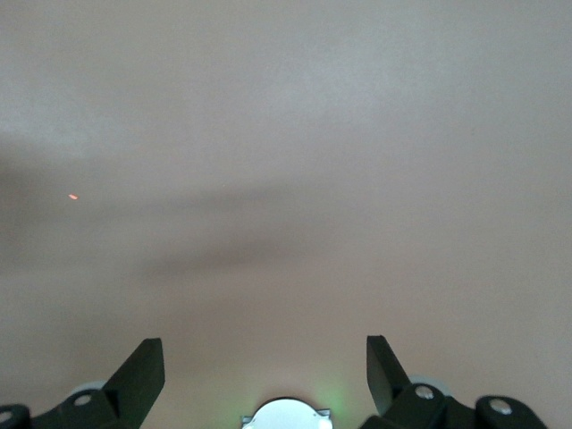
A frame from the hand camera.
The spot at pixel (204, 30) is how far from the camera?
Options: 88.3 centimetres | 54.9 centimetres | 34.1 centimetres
54.9 centimetres
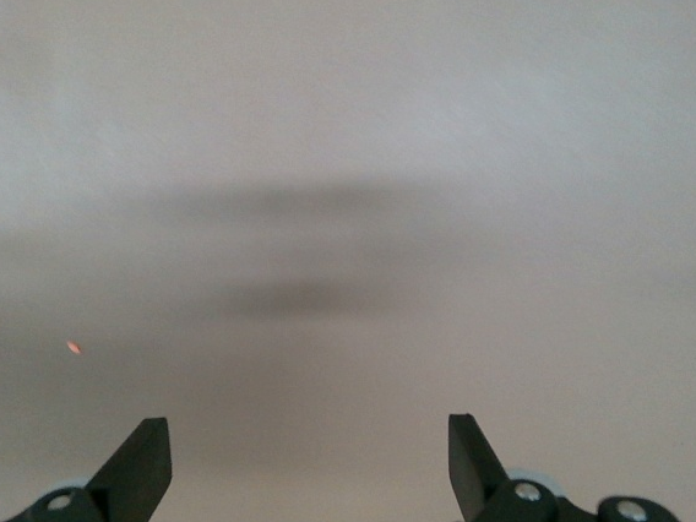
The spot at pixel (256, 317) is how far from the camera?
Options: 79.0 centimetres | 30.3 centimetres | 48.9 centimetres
48.9 centimetres
